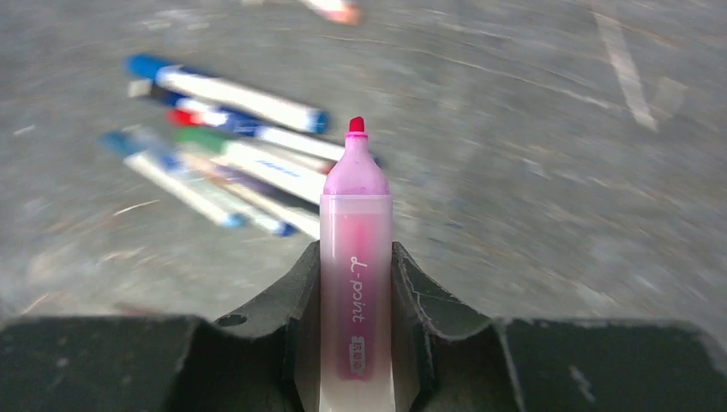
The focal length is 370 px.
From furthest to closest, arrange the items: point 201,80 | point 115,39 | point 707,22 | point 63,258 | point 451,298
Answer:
point 63,258
point 115,39
point 201,80
point 707,22
point 451,298

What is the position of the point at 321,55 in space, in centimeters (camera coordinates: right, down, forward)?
(-2.4, -9.3, 22.8)

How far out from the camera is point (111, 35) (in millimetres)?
264

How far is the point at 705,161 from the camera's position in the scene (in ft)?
0.611

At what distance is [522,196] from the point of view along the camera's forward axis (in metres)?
0.210

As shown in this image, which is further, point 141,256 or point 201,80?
point 141,256

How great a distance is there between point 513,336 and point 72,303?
0.380m

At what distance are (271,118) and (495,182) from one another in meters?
0.141

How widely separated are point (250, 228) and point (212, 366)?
0.733ft

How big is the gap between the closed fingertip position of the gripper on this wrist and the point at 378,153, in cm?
9.3

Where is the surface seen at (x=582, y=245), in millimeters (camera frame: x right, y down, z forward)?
(123, 21, 205)

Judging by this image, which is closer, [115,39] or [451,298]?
[451,298]

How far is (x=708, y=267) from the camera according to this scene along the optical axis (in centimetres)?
19.2

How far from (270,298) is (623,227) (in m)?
0.197

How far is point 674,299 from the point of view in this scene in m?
0.197

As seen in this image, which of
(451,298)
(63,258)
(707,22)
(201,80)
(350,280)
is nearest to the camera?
(451,298)

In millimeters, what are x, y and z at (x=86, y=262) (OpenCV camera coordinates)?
(-223, 44, 297)

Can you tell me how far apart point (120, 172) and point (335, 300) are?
0.243 metres

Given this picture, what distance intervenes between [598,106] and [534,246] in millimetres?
82

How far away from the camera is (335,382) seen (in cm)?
11.6

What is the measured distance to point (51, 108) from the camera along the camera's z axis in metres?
0.286

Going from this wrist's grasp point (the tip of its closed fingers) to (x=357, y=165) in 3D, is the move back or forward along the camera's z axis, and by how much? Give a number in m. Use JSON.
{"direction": "back", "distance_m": 0.025}

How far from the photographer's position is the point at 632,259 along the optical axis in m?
0.200

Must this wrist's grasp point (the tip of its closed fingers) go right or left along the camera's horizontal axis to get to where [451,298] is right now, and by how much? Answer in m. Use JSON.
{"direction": "right", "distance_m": 0.023}

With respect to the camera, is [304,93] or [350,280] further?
[304,93]

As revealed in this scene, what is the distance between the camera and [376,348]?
0.381 ft

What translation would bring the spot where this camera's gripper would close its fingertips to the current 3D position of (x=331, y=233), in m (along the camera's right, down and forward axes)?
(-0.008, -0.008, -0.030)
